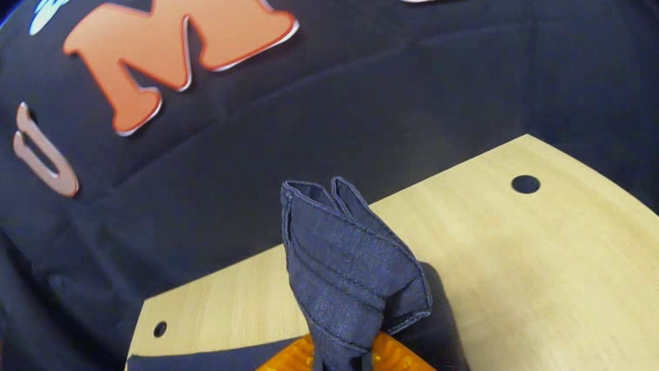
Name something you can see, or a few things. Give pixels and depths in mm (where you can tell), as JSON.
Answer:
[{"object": "tabletop", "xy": [161, 328], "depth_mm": 523}, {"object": "jeans", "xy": [347, 268]}, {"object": "table", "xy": [559, 287], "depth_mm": 242}]

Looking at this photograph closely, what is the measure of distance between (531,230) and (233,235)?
0.563 meters

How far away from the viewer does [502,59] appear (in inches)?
15.83

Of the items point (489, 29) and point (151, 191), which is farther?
point (151, 191)

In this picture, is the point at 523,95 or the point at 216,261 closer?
the point at 523,95

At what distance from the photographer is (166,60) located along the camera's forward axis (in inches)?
12.93

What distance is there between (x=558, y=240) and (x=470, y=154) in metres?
0.286

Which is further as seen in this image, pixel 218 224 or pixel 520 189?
pixel 218 224

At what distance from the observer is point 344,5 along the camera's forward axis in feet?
1.062

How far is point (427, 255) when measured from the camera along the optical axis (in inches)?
15.65

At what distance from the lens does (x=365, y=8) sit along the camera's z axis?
330mm

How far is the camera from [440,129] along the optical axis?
479 millimetres

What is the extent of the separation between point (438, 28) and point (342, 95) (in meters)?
0.211

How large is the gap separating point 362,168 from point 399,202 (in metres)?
0.117

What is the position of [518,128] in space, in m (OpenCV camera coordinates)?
(0.418, -0.159, 0.505)

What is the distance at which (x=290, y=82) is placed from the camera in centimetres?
38.7

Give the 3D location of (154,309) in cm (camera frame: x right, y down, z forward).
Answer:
(-51.3, 38.9, 61.1)

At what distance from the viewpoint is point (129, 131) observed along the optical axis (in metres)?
0.390
